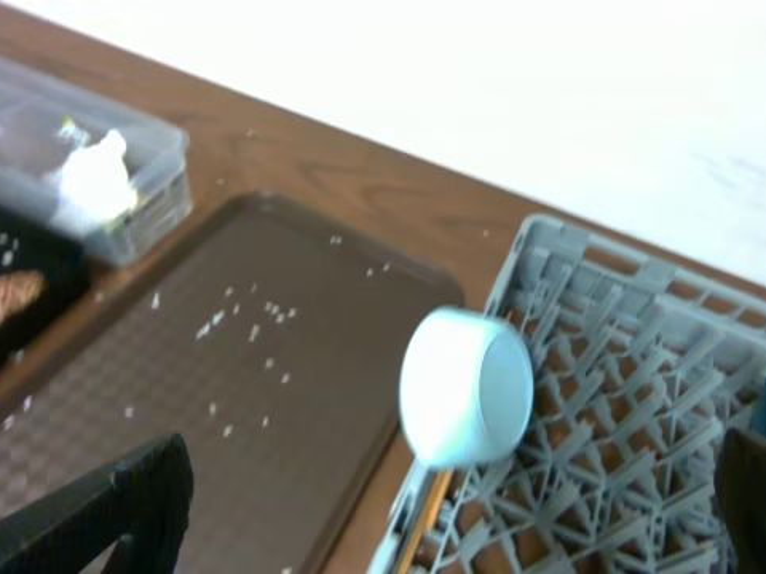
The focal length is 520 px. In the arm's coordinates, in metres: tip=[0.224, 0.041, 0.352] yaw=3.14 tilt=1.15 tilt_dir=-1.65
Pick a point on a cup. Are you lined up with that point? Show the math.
Cup: pixel (466, 367)
Going straight down, the gripper lands: below the image
Gap right in the image ≈ 0.040 m
Gap up in the image ≈ 0.148 m
Image right, in the arm's axes = (cos(yaw), sin(yaw)) = (cos(3.14), sin(3.14)) = (-1.000, 0.002)
Image up, in the arm's axes = (-sin(yaw), cos(yaw)) = (-0.002, -1.000)
Move = gap right × image right + gap up × image up = 0.040 × (-1.000, 0.002) + 0.148 × (-0.002, -1.000) = (-0.040, -0.148) m
Goal = tip + move = (0.224, 0.041) + (-0.040, -0.148) = (0.184, -0.107) m
Distance to move = √((-0.040)² + (-0.148)²) = 0.153 m
Lined up (within 0.02 m)? 0.153 ≥ 0.02, so no
